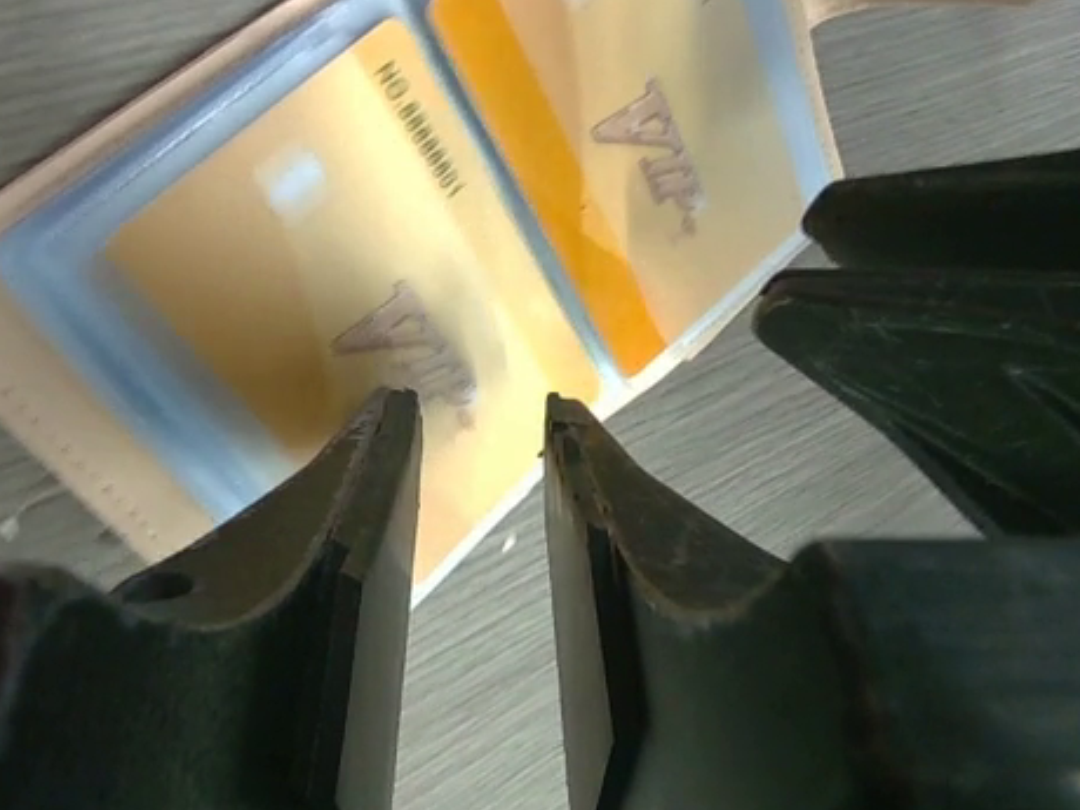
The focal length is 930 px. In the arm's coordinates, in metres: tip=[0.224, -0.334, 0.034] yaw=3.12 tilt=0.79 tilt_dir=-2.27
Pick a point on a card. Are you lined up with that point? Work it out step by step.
Card: pixel (597, 38)
Where the gripper would land if it went straight down: (438, 391)
Error right in the picture: about 0.032 m
Error up in the picture: about 0.059 m
Picture right, in the arm's axes = (cos(yaw), sin(yaw)) = (cos(3.12), sin(3.12)) = (-1.000, 0.022)
Picture up, in the arm's axes = (-sin(yaw), cos(yaw)) = (-0.022, -1.000)
Move = error right * picture right + error up * picture up = 0.032 * (-1.000, 0.022) + 0.059 * (-0.022, -1.000) = (-0.033, -0.058) m
Target = tip + move = (0.224, -0.334) + (-0.033, -0.058) = (0.191, -0.392) m
Distance to move = sqrt((-0.033)^2 + (-0.058)^2) = 0.067 m
Lined up (within 0.02 m)? 0.067 >= 0.02, so no
